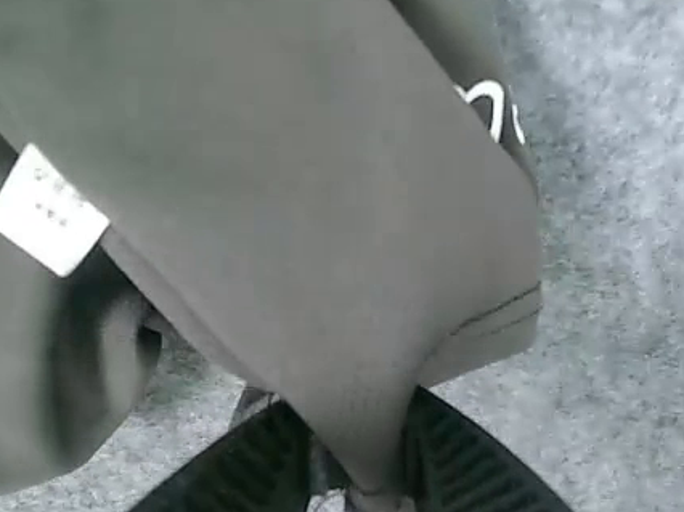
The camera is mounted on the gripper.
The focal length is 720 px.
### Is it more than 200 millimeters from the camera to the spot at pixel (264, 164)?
no

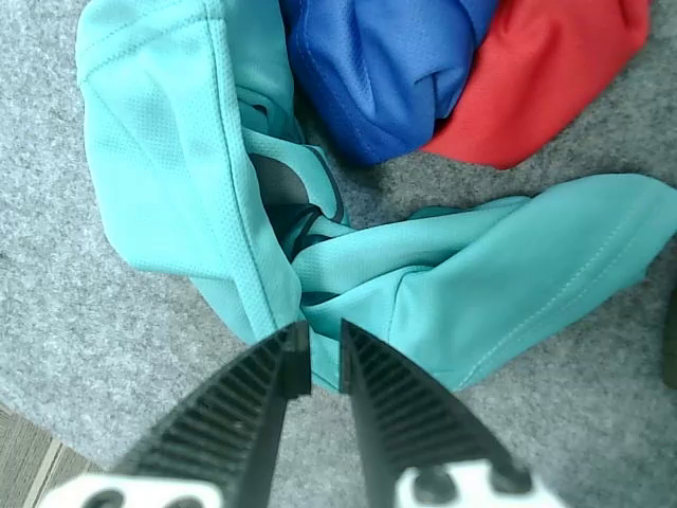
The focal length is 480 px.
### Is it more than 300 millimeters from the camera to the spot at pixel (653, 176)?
no

